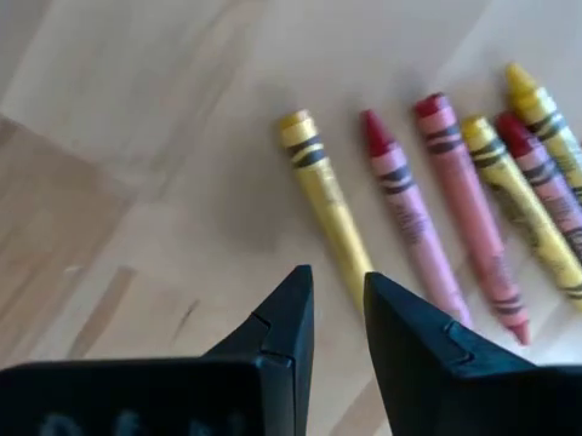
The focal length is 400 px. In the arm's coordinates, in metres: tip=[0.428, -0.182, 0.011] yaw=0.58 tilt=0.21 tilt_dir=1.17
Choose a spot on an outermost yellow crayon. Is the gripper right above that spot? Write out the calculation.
Outermost yellow crayon: at (326, 199)
Where the gripper would land: (339, 269)
Error right in the image ≈ -0.005 m
Error up in the image ≈ 0.022 m
Image right, in the arm's axes = (cos(yaw), sin(yaw)) = (cos(0.58), sin(0.58)) = (0.836, 0.548)
Image up, in the arm's axes = (-sin(yaw), cos(yaw)) = (-0.548, 0.836)
Move = error right × image right + error up × image up = -0.005 × (0.836, 0.548) + 0.022 × (-0.548, 0.836) = (-0.016, 0.016) m
Target = tip + move = (0.428, -0.182) + (-0.016, 0.016) = (0.412, -0.166) m
Distance to move = √((-0.016)² + 0.016²) = 0.023 m
Lined up (within 0.02 m)? 0.023 ≥ 0.02, so no
